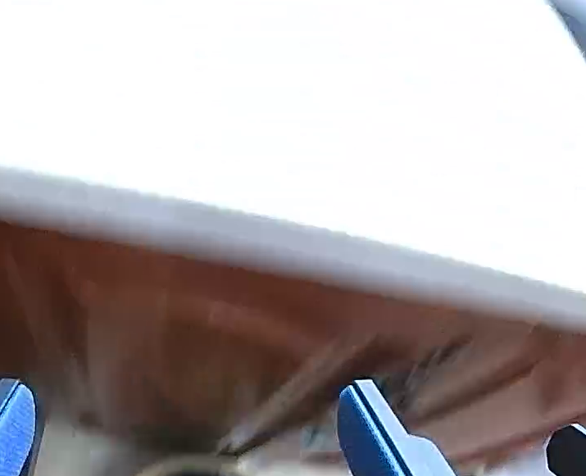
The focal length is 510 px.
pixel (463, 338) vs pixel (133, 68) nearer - Pixel (133, 68)
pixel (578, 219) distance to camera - 0.27 meters
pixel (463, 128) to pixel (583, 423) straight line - 0.47 meters
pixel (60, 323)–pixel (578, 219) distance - 0.37 meters
